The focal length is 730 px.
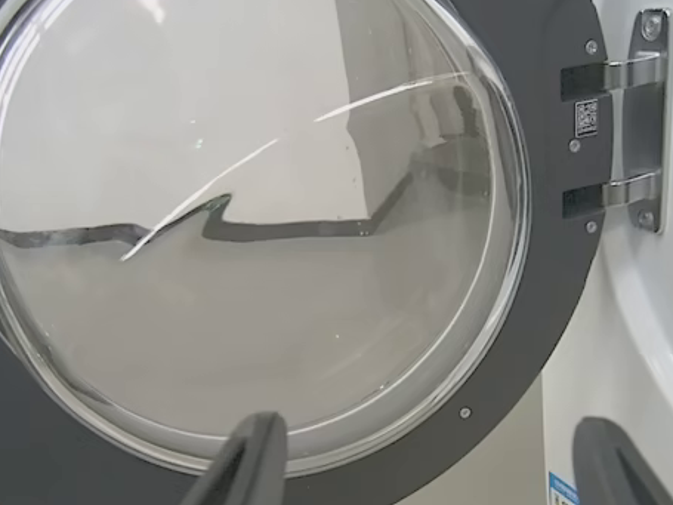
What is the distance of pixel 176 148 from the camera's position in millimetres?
359

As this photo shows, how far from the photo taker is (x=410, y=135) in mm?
387

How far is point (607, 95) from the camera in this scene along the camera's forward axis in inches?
16.69

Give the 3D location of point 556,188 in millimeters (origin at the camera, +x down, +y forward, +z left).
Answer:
(-37, 429, -133)

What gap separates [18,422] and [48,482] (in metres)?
0.041

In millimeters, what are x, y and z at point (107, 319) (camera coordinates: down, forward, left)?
(35, 375, 115)

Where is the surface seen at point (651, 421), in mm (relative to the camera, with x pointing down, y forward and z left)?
(121, 488, -226)

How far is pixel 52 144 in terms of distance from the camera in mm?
345

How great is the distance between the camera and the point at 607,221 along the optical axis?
483mm

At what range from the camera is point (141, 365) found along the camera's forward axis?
388mm

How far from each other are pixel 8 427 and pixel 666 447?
0.419 metres

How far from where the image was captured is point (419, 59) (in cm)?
37.5

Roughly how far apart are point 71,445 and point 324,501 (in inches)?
6.22

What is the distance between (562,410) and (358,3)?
382 millimetres

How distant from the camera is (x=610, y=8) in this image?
1.418ft

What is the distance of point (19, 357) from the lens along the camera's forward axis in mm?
378

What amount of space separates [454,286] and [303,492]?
0.164 metres

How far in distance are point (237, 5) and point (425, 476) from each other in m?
0.310
